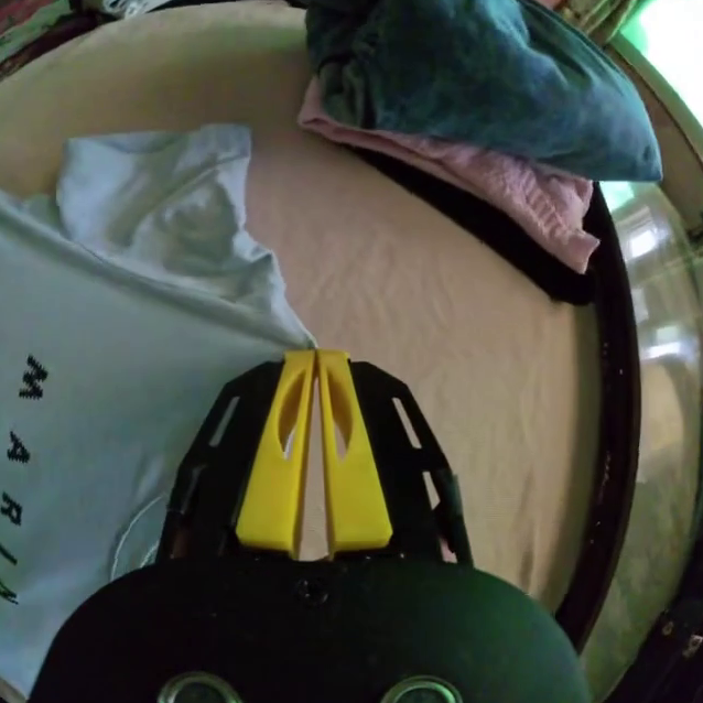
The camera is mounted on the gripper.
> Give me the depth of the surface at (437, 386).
Roughly 20.8 cm.
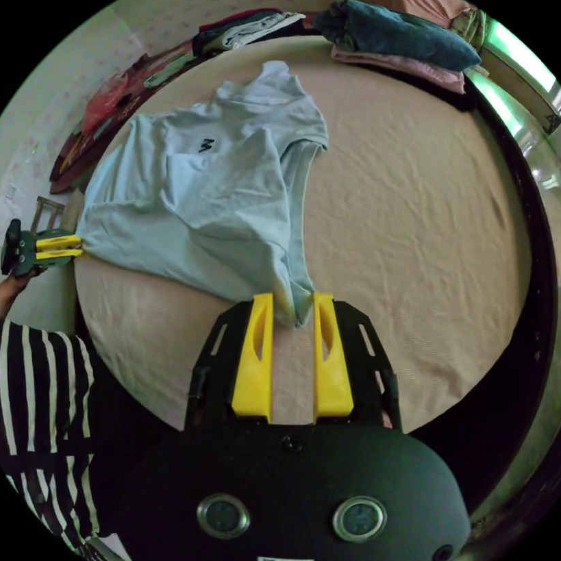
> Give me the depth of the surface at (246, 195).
Roughly 19.7 cm.
